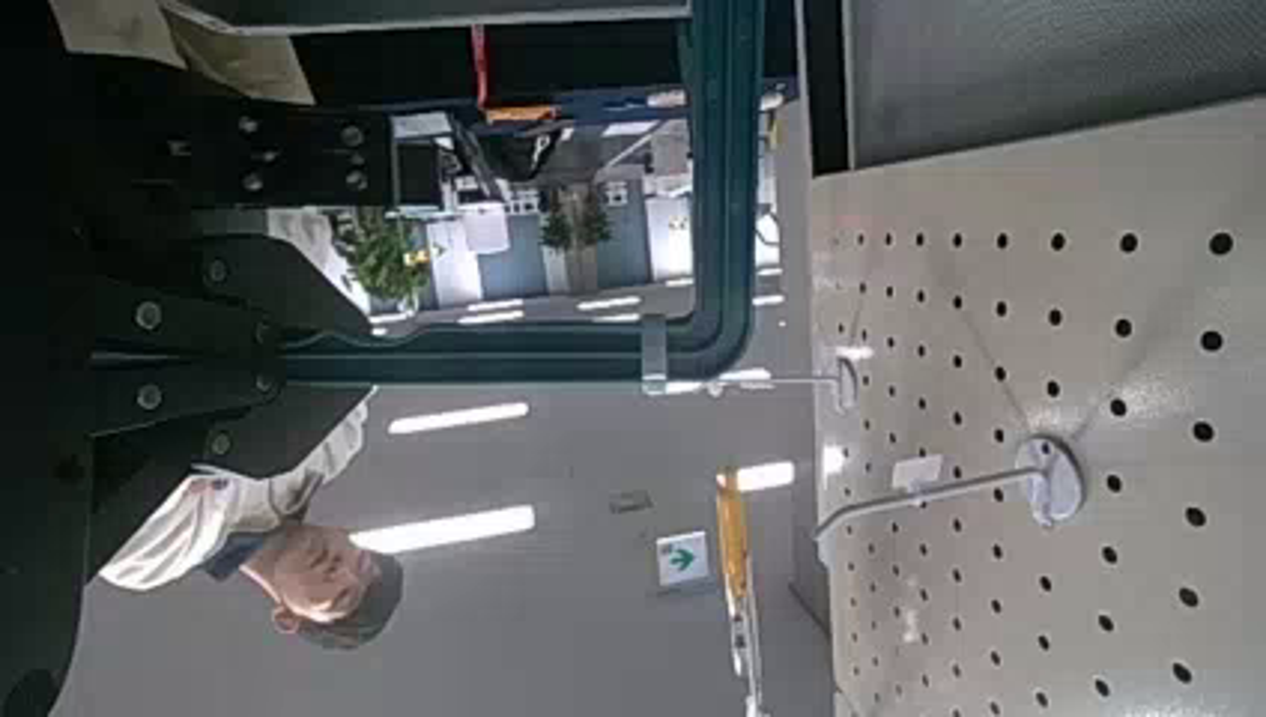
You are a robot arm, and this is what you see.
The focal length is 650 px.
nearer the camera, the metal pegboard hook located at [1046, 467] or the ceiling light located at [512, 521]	metal pegboard hook
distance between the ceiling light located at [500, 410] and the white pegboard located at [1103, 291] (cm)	413.0
